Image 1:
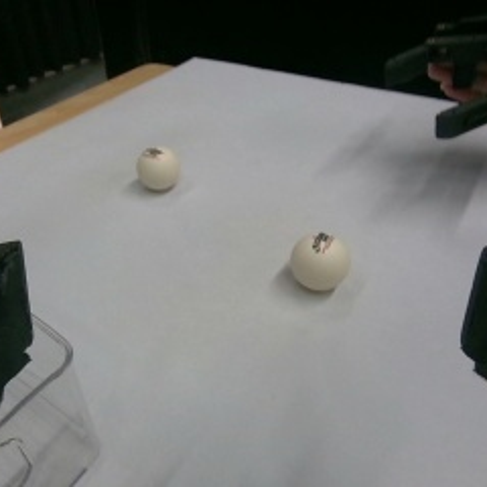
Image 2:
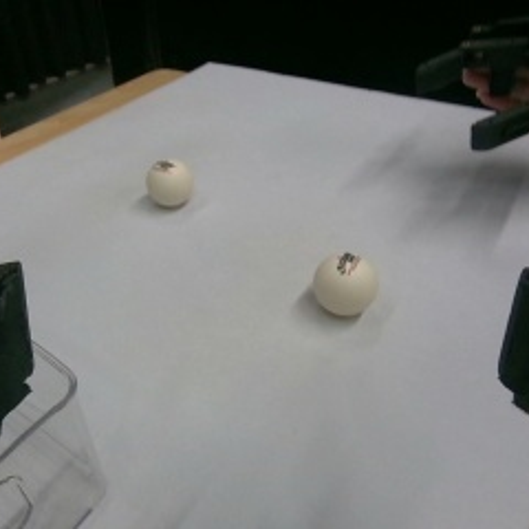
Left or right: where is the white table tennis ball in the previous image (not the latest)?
Right.
